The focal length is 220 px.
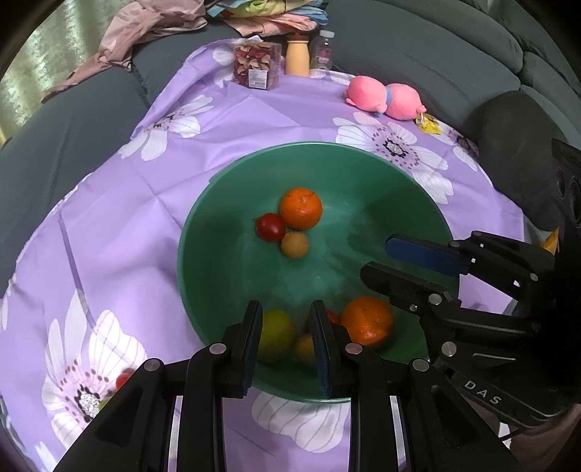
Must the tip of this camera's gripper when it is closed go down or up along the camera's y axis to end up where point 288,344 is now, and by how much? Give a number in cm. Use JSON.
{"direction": "down", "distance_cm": 3.8}

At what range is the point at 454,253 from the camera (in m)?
0.11

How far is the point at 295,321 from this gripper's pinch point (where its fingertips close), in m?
0.06

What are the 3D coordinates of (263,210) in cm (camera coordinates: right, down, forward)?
(-2.6, -3.9, 22.5)

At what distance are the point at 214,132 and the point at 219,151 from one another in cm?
7.3

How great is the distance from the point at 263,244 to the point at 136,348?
165 millimetres

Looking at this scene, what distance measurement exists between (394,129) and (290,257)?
35.9 centimetres

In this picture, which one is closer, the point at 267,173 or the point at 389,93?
the point at 267,173

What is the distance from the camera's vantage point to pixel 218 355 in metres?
0.07

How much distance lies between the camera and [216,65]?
36.1cm

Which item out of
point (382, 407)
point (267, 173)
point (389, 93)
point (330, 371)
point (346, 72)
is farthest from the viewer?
point (346, 72)

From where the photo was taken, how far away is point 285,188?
0.22 m

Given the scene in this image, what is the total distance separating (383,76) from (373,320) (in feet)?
2.04

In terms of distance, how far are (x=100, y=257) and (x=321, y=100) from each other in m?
0.50

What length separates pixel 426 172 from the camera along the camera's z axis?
0.31 m

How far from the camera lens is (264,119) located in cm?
32.0

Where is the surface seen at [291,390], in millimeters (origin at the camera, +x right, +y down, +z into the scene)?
(1, 77, 105)

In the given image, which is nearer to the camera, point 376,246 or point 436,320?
point 436,320

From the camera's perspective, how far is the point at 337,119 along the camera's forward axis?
36.5 centimetres

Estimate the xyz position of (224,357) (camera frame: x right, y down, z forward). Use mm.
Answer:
(-24, 40, 73)

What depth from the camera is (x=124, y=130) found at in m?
0.34

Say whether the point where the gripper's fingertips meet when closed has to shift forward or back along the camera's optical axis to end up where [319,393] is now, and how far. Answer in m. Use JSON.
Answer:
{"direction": "back", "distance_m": 0.026}

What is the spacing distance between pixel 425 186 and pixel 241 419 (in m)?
0.37

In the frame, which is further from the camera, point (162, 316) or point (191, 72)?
point (191, 72)

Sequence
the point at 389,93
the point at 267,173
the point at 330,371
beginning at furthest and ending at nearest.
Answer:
1. the point at 389,93
2. the point at 267,173
3. the point at 330,371

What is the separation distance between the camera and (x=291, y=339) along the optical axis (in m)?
0.16

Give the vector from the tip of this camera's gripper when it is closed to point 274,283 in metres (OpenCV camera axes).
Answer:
(-0.014, -0.003, 0.075)
